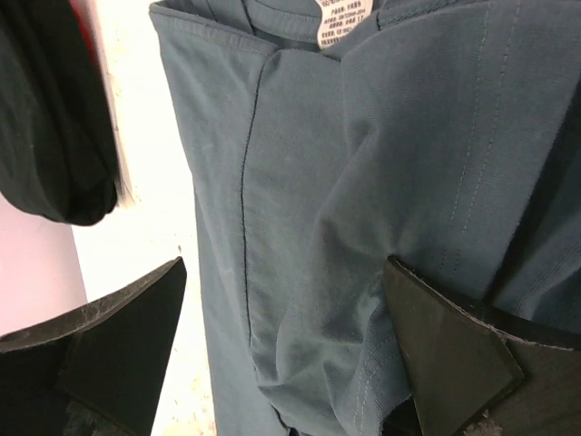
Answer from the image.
When you look at this picture and think about how far things are from the camera, which would you say is nearer, the spot at <14, 22> or the spot at <289, 38>? -> The spot at <289, 38>.
camera to the spot at <243, 257> distance pls -> 202 mm.
What's the z-distance of the spot at <366, 173> from the camera? -> 123 mm.
The spot at <72, 149> — depth? -> 333 mm.
Work out how far the spot at <319, 411> is from the camera's viewpoint. -> 186 mm.
Camera distance of the spot at <167, 325>? -> 128 mm.
